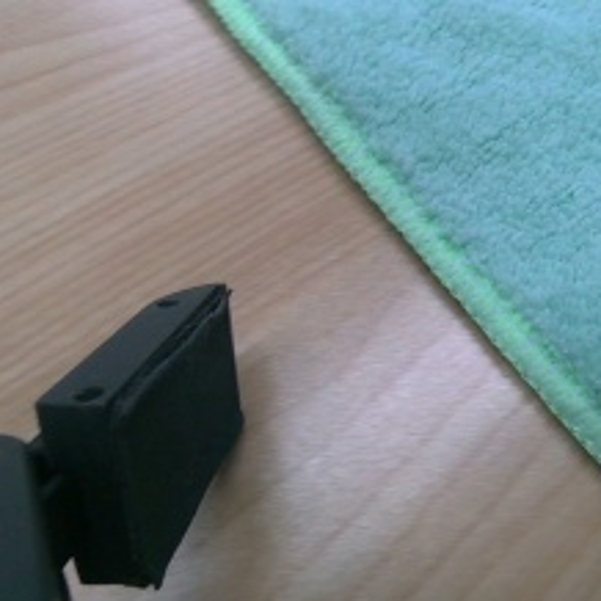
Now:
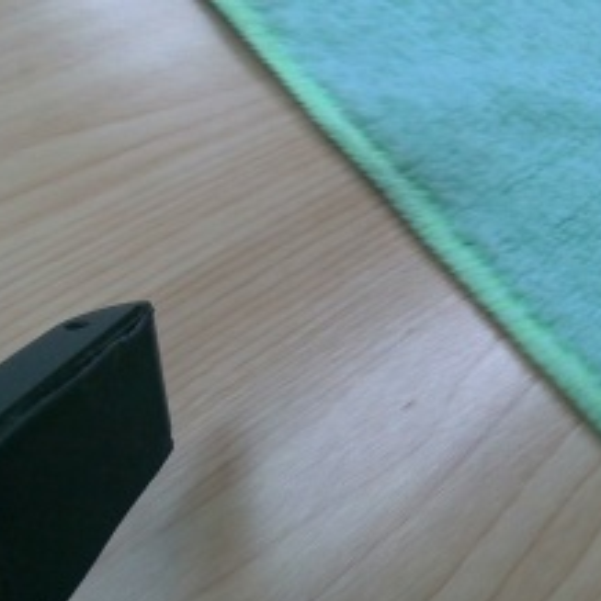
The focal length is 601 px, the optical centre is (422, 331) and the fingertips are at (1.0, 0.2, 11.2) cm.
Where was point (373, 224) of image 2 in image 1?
[300, 149]
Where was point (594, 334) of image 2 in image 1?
[508, 258]
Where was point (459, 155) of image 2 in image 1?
[378, 69]
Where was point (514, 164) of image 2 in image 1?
[440, 80]
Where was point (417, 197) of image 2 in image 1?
[332, 112]
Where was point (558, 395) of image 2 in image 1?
[468, 322]
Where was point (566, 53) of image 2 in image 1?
out of view
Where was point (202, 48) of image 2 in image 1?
out of view
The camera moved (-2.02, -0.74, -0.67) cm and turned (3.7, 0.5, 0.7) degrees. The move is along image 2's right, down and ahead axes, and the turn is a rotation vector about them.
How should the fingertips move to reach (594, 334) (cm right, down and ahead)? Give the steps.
Match in image 1: (508, 258)
Lens distortion: small
With the camera's turn undone = (508, 258) rotated by (-3.7, -0.5, -0.7) degrees = (502, 296)
Parallax in x = 502 - 594 = -92 px
Pixels from centre = 502 - 422 = 80 px
Depth = (focal length * move right - pixels from centre * move ahead) / parallax = (601 * (-2.02) - 80 * (-0.67)) / (-92) = (-1214.02 - (-53.6)) / (-92) = -1160.42 / (-92) = 12.6 cm
Right of the camera = (x - centre x) * depth / focal length = (594 - 422) * 12.6 / 601 = 3.6 cm
Down from the camera = (y - centre y) * depth / focal length = (334 - 331) * 12.6 / 601 = 0.1 cm
From the fingertips = (right, down, depth) - fingertips = (3.6, 0.1, 12.6) - (1.0, 0.2, 11.2) = (2.6, -0.1, 1.4) cm
Would closing now pinch that exact spot? maybe
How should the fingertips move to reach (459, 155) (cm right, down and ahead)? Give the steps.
Match in image 1: (378, 69)
Lens distortion: small
With the camera's turn undone = (378, 69) rotated by (-3.7, -0.5, -0.7) degrees = (371, 114)
Parallax in x = 371 - 459 = -88 px
Pixels from centre = 371 - 422 = -51 px
Depth = (focal length * move right - pixels from centre * move ahead) / parallax = (601 * (-2.02) - (-51) * (-0.67)) / (-88) = (-1214.02 - 34.17) / (-88) = -1248.19 / (-88) = 14.2 cm
Right of the camera = (x - centre x) * depth / focal length = (459 - 422) * 14.2 / 601 = 0.9 cm
Down from the camera = (y - centre y) * depth / focal length = (155 - 331) * 14.2 / 601 = -4.2 cm
From the fingertips = (right, down, depth) - fingertips = (0.9, -4.2, 14.2) - (1.0, 0.2, 11.2) = (-0.1, -4.4, 3.0) cm
Would closing now pinch that exact spot? no
